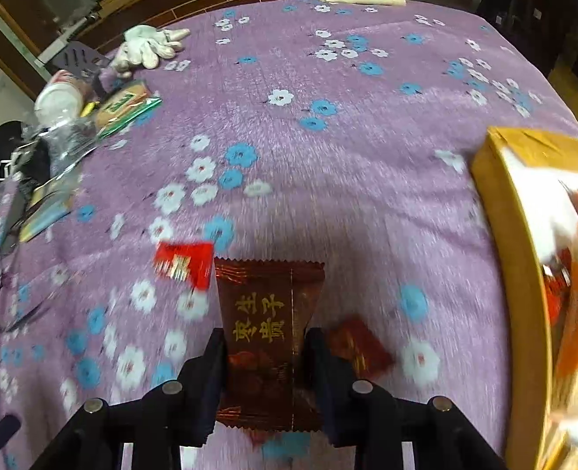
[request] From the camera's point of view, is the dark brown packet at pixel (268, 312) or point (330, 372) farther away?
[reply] The dark brown packet at pixel (268, 312).
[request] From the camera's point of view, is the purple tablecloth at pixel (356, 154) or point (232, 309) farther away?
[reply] The purple tablecloth at pixel (356, 154).
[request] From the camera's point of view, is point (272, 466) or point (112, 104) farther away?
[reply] Point (112, 104).
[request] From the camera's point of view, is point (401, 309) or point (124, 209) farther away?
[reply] Point (124, 209).
